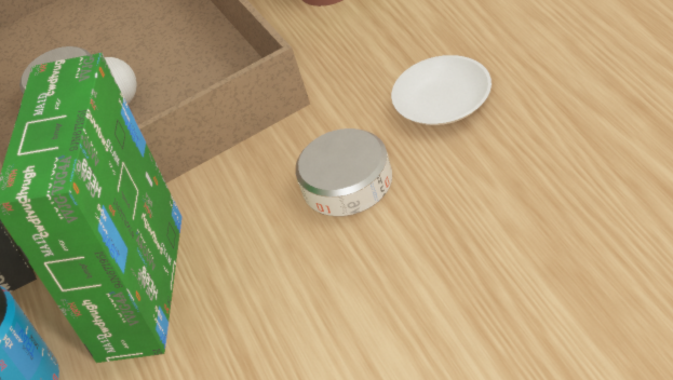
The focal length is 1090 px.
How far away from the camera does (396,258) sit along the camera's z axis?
3.075ft

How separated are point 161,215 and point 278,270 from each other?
11.6 cm

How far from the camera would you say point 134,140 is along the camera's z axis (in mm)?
929

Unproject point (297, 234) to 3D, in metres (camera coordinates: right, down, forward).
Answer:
(-0.035, 0.040, 0.982)

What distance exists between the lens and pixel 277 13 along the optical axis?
1.22m

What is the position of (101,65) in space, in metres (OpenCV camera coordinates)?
(-0.191, -0.101, 0.877)

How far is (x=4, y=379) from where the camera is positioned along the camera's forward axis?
0.86 metres

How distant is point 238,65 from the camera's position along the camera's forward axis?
1.16m

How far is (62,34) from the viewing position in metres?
1.28

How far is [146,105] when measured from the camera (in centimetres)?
115.3

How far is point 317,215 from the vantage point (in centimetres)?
99.3

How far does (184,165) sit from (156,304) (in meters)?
0.19

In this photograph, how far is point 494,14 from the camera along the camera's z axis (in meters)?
1.13

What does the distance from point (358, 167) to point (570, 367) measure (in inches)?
10.34

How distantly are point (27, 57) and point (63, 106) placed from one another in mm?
453

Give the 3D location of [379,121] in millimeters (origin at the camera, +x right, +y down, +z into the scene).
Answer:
(42, -66, 1059)

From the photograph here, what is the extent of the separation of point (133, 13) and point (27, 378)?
537 millimetres
